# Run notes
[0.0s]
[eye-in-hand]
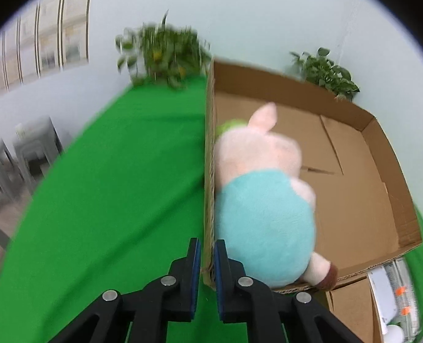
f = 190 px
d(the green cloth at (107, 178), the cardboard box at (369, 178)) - 53.8 centimetres
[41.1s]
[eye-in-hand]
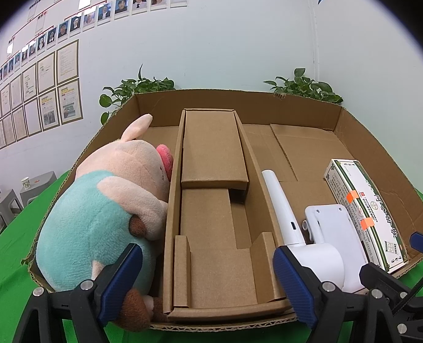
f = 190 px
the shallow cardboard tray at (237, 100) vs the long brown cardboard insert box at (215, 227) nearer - the long brown cardboard insert box
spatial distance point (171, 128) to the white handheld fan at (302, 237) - 31.3 centimetres
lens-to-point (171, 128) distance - 37.4 centimetres
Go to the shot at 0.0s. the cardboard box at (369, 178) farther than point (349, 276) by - 19.5 centimetres
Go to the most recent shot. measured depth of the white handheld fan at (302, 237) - 14.9 centimetres
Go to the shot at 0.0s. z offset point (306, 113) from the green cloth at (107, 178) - 10.6 centimetres
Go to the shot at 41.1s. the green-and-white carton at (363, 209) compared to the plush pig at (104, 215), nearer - the plush pig
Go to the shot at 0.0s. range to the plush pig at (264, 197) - 14.1 centimetres
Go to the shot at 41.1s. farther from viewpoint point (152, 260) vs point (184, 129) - point (184, 129)
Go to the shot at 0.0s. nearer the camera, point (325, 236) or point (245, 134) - point (245, 134)
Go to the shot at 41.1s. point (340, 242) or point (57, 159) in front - point (340, 242)
